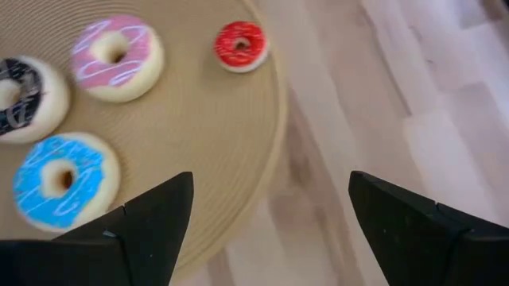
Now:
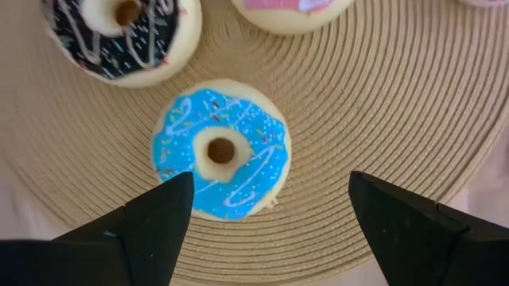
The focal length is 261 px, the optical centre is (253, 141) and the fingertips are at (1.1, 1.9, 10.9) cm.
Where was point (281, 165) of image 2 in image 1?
[98, 181]
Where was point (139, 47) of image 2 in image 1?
[16, 114]
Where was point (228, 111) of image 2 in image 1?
[64, 148]
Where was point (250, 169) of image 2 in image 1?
[75, 186]
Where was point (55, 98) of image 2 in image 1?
out of view
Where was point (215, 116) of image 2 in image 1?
[55, 152]
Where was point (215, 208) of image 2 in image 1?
[48, 218]
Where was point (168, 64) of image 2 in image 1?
[34, 125]
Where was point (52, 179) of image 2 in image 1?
out of view
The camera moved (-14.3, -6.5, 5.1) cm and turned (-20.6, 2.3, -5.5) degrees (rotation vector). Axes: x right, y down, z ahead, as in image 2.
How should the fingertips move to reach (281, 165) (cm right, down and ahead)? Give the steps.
Same point in image 1: (98, 181)
Lens distortion: small
Corrected for the turn = (98, 181) rotated by (20.6, -2.3, 5.5) degrees = (81, 69)
Parallax in x = 81 - 281 = -200 px
Pixels from centre = 81 - 253 = -172 px
Depth = (focal length · move right - pixels from centre · move ahead) / parallax = (261 · (-14.3) - (-172) · 5.1) / (-200) = (-3732.3 - (-877.2)) / (-200) = -2855.1 / (-200) = 14.3 cm
Right of the camera = (x - centre x) · depth / focal length = (281 - 253) · 14.3 / 261 = 1.5 cm
Down from the camera = (y - centre y) · depth / focal length = (165 - 141) · 14.3 / 261 = 1.3 cm
Offset = (right, down, depth) - fingertips = (1.5, 1.3, 14.3) - (1.1, 1.9, 10.9) = (0.4, -0.6, 3.4) cm
Between the fingers? no
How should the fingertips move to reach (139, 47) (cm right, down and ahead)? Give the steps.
Same point in image 1: (16, 114)
Lens distortion: small
Corrected for the turn = (16, 114) rotated by (20.6, -2.3, 5.5) degrees = (-29, -22)
Parallax in x = -29 - 139 = -168 px
Pixels from centre = -29 - 253 = -282 px
Depth = (focal length · move right - pixels from centre · move ahead) / parallax = (261 · (-14.3) - (-282) · 5.1) / (-168) = (-3732.3 - (-1438.2)) / (-168) = -2294.1 / (-168) = 13.7 cm
Right of the camera = (x - centre x) · depth / focal length = (139 - 253) · 13.7 / 261 = -6.0 cm
Down from the camera = (y - centre y) · depth / focal length = (47 - 141) · 13.7 / 261 = -4.9 cm
Offset = (right, down, depth) - fingertips = (-6.0, -4.9, 13.7) - (1.1, 1.9, 10.9) = (-7.1, -6.8, 2.8) cm
Between the fingers? no
